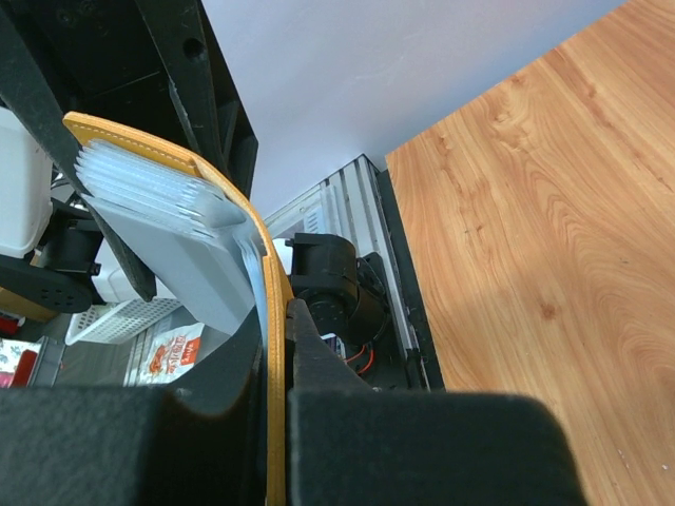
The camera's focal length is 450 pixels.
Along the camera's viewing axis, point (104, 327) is 84.1 cm out.
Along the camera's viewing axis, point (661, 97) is 47.8 cm out.
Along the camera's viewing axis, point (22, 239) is 37.4 cm out.
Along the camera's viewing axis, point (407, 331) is 51.8 cm out.
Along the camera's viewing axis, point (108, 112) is 18.7 cm out.
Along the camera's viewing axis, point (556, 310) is 43.1 cm out.
